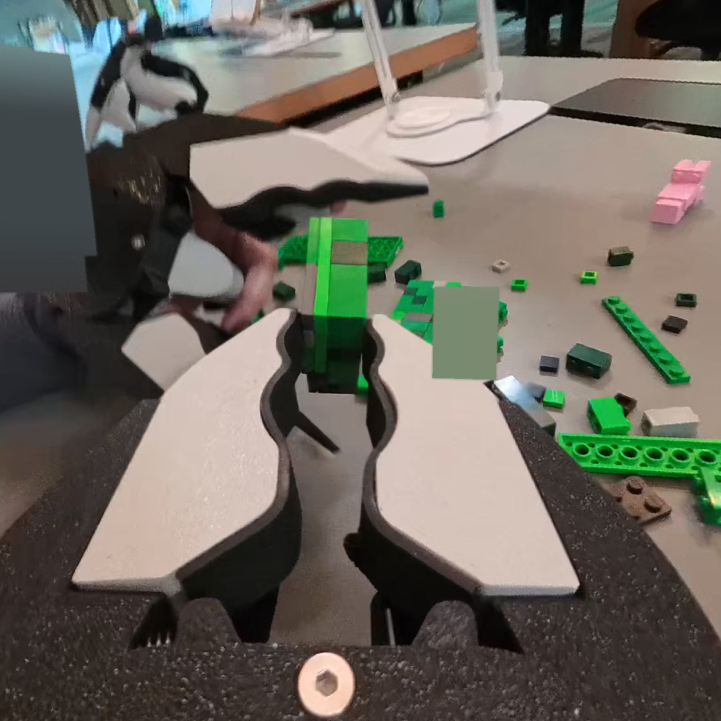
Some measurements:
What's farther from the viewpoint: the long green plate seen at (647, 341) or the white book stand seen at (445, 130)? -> the white book stand
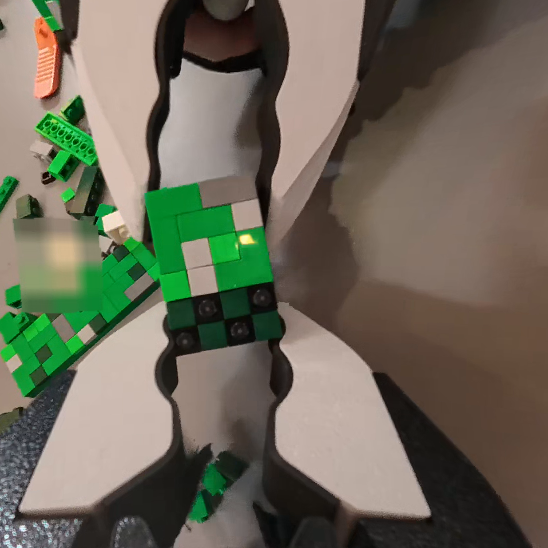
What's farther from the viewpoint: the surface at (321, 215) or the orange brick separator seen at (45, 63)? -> the orange brick separator seen at (45, 63)
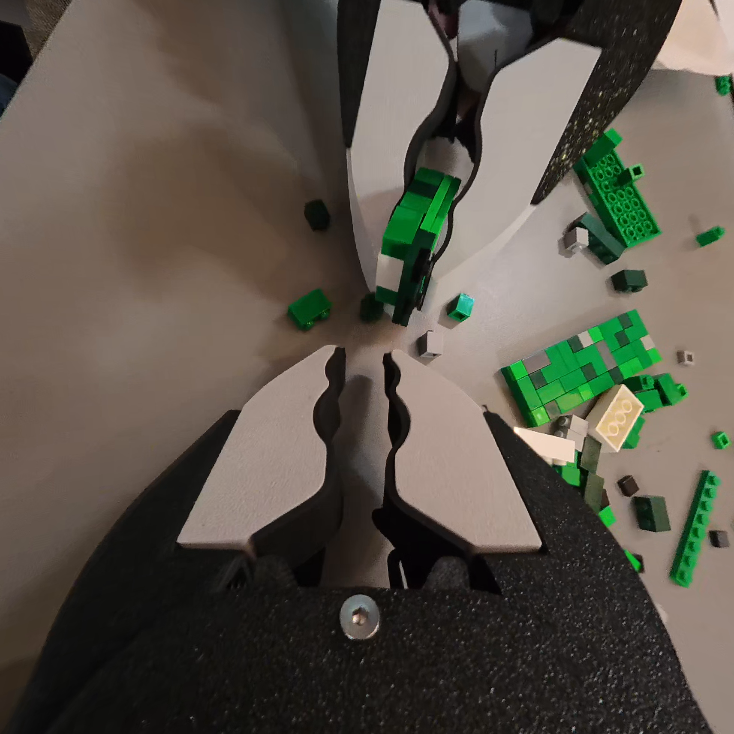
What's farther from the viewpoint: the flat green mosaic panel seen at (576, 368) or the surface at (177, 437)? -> the flat green mosaic panel seen at (576, 368)
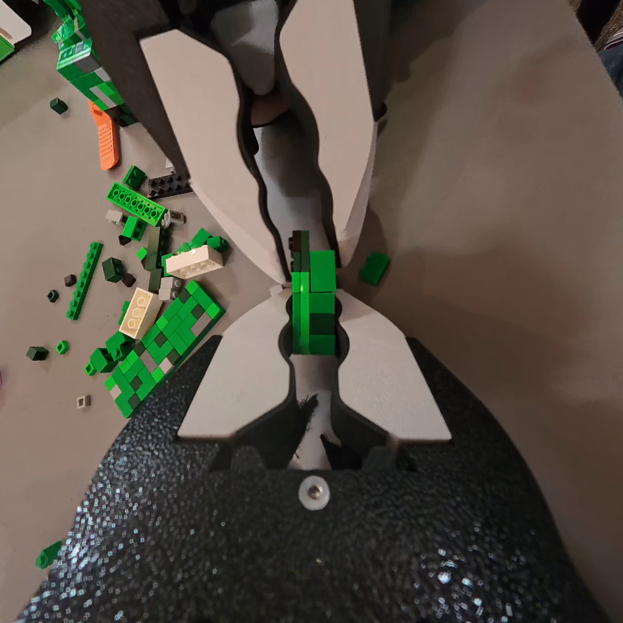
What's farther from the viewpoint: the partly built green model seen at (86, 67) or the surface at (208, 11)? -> the partly built green model seen at (86, 67)
